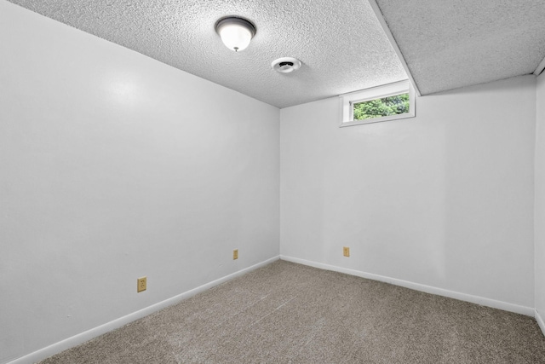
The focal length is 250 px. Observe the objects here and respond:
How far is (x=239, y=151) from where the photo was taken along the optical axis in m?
2.98

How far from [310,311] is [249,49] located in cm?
221

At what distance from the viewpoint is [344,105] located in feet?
9.97

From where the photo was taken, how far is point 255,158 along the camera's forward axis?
10.5ft

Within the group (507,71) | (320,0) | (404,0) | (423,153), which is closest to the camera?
(404,0)

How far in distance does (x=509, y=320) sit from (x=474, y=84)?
1.99m

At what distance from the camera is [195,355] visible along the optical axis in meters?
1.61

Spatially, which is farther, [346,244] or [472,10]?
[346,244]

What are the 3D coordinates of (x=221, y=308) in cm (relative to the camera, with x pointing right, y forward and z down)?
(-44, 219, 110)

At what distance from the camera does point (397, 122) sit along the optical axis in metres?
2.69

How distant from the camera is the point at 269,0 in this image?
1.44 metres

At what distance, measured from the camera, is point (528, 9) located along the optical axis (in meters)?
1.25

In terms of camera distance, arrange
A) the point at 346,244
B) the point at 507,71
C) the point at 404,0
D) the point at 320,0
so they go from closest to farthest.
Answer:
the point at 404,0 < the point at 320,0 < the point at 507,71 < the point at 346,244

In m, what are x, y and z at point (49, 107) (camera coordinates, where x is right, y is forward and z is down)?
(-1.45, 1.63, -0.48)

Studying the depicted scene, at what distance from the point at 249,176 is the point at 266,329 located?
173cm

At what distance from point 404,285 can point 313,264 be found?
1.07 m

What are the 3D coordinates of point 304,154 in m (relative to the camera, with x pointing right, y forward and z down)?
(0.43, 3.37, -0.37)

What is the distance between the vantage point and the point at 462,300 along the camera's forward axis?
2314 millimetres

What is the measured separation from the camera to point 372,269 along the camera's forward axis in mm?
2850

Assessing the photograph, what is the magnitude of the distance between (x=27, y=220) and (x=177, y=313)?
1.26 metres

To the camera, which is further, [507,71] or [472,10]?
[507,71]

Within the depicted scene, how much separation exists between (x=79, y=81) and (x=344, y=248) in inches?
118
